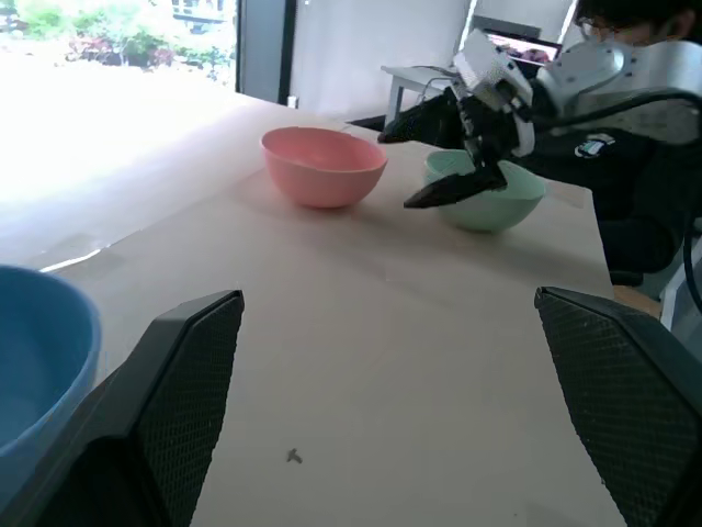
Need the camera-distance difference: pixel [532, 203] minus pixel [686, 75]. Measure in cm.
9.8 centimetres

Where along the depth axis is pixel [216, 371], counting from the camera in cm?
8.5 centimetres

Depth of pixel [229, 361] from the viewer in cm?
9.3 centimetres

Is pixel [262, 215] less than 51 centimetres from the camera? Return a boolean.
true

camera to pixel [551, 93] distance pls
Measure in cm.
35.8 centimetres

Checking: how far is pixel [159, 268] from my camera right now in cm?
31.4 centimetres

Taking depth into account, what's the distance between pixel [551, 93] and pixel [229, 361] in cm?
36.7 centimetres

